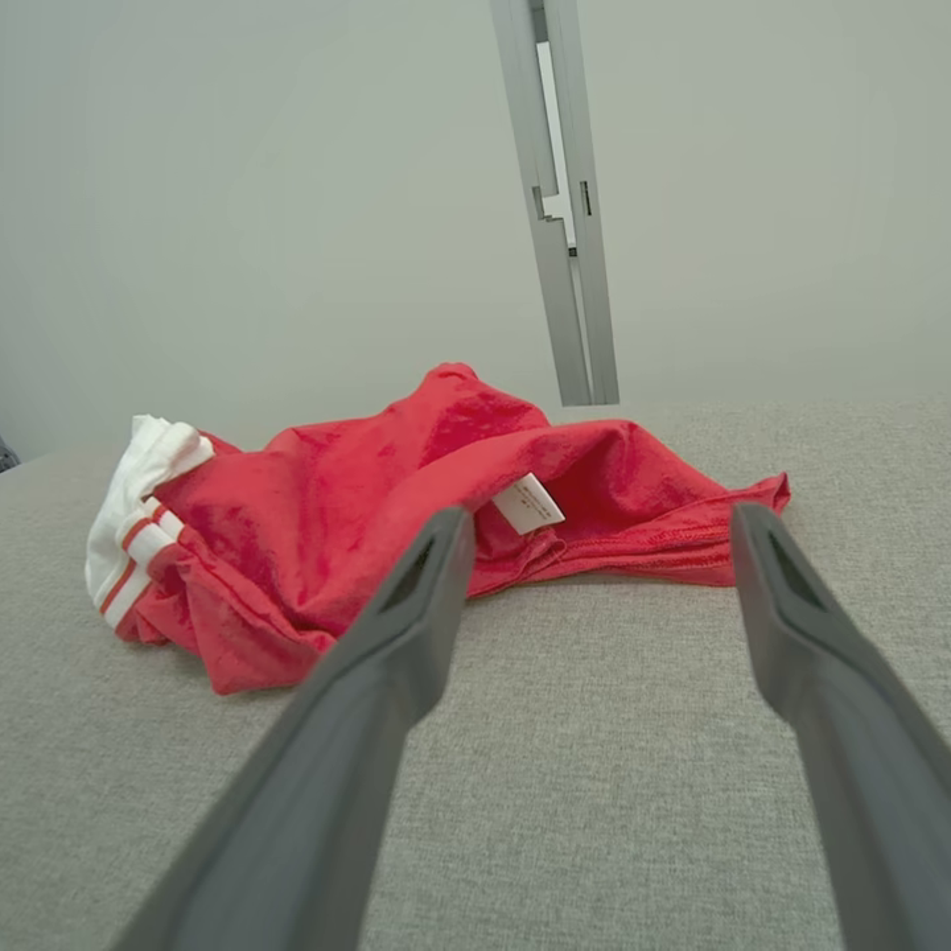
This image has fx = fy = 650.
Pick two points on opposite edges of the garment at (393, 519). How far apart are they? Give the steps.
True size: about 28.3 cm
Endpoints: (86, 572), (694, 469)
Size in pixels = sqrt((694 - 86)^2 + (572 - 469)^2) = 617 px
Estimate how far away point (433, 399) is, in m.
0.345
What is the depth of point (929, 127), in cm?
61.8
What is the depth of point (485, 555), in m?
0.301
